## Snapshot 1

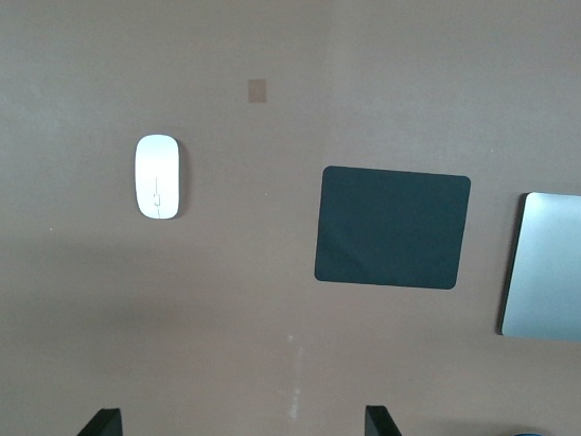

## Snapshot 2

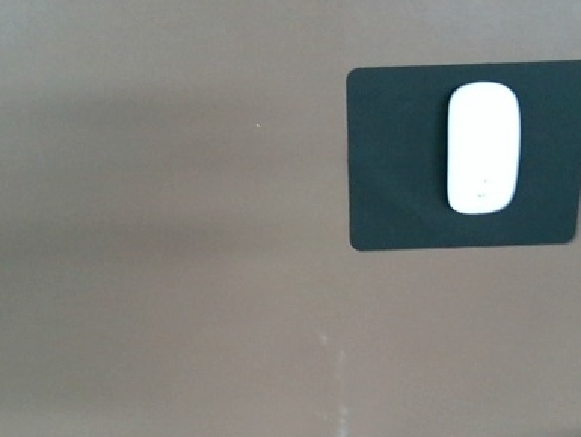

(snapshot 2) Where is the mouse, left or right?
right

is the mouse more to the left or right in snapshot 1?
left

